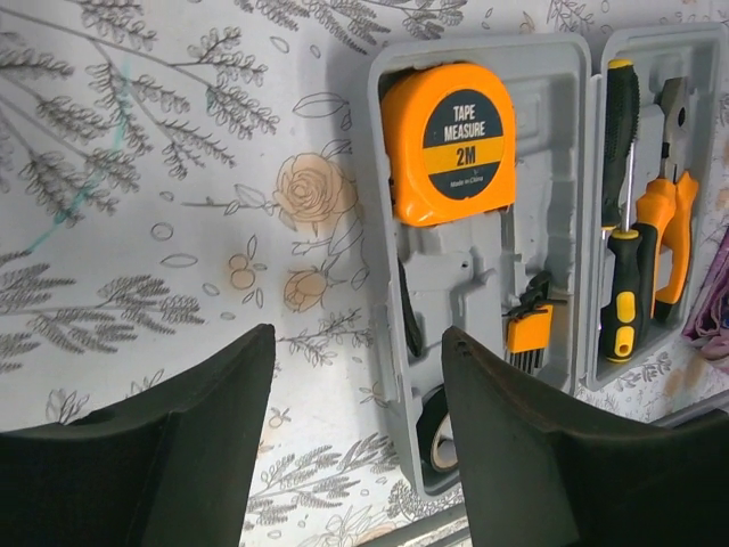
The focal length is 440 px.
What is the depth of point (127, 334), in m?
0.146
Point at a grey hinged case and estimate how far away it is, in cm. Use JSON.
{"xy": [469, 267], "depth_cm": 20.6}
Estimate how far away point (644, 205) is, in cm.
26.3
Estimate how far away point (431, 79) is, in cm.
15.3
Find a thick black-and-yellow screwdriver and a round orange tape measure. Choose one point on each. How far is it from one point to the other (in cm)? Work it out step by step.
Thick black-and-yellow screwdriver: pixel (621, 318), depth: about 26.6 cm
Round orange tape measure: pixel (449, 120), depth: about 16.0 cm
Gap in the image plane: about 14.8 cm
Depth gap = 26.6 - 16.0 = 10.6 cm
Total distance = sqrt(gap in the image plane^2 + depth gap^2) = sqrt(14.8^2 + 10.6^2) = 18.2 cm
